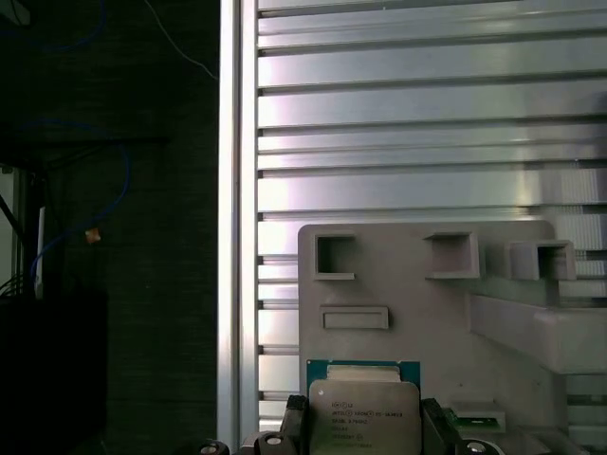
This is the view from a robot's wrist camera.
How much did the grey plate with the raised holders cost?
Can't tell from the photo.
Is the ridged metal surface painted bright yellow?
No, it is a silvery bare-metal colour.
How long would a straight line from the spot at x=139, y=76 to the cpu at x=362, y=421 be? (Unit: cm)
About 149.5 centimeters
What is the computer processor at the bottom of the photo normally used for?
It is used to run programs and carry out calculations in a computer.
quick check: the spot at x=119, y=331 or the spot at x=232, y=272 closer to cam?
The spot at x=232, y=272
